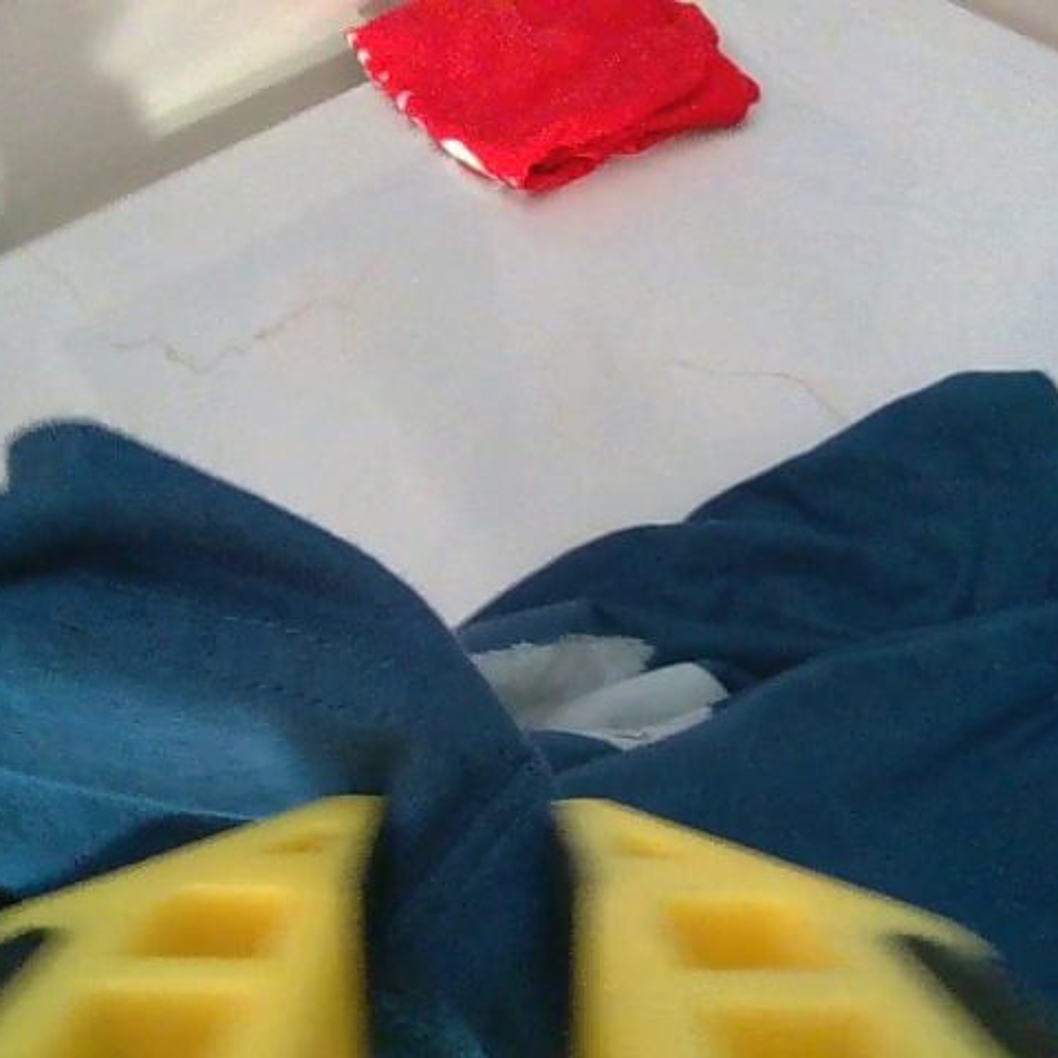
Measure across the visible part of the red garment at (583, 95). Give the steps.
Physical span ~ 24.6 cm
Endpoints: (389, 95), (757, 95)
Span in the image = 757 - 389 = 368 px
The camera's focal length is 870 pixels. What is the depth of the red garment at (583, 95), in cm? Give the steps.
Depth = focal length * physical span / span in the image = 870 * 24.6 / 368 = 58.2 cm
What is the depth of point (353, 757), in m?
0.086
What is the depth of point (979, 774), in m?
0.289
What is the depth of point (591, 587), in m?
0.367
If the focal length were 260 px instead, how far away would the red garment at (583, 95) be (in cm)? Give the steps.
Depth = focal length * physical span / span in the image = 260 * 24.6 / 368 = 17.4 cm
